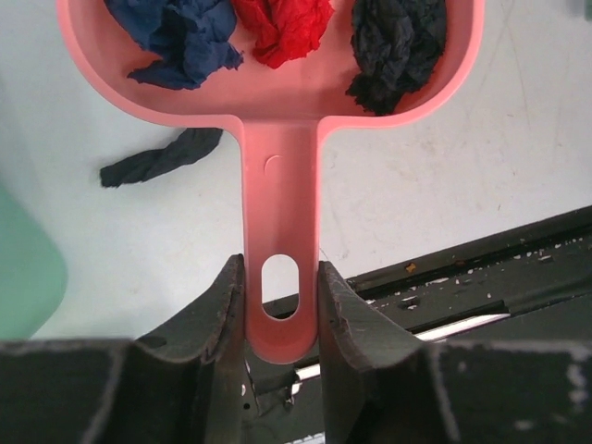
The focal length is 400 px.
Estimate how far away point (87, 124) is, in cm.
36.5
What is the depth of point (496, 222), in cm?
41.0
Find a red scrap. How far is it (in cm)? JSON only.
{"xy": [289, 22], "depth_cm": 14.1}
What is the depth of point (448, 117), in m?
0.399
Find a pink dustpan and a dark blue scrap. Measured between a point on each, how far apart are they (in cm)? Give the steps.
Pink dustpan: at (280, 106), depth ≈ 15.5 cm
Dark blue scrap: at (177, 28), depth ≈ 14.1 cm
Offset in the image plane ≈ 4.4 cm
Depth offset = 15.5 - 14.1 = 1.4 cm
Total distance = sqrt(offset in the image plane^2 + depth offset^2) = sqrt(4.4^2 + 1.4^2) = 4.6 cm
